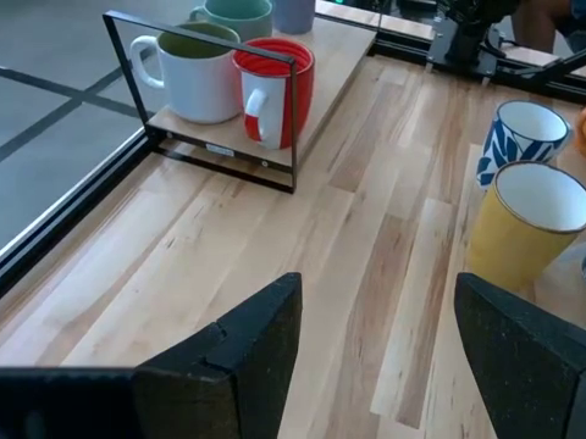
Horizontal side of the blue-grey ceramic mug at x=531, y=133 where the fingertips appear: left
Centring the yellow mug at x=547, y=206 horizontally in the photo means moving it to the left.
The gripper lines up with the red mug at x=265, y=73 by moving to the left.
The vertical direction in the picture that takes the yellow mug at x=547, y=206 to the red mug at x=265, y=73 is up.
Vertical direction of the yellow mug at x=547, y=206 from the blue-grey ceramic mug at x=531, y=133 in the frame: down
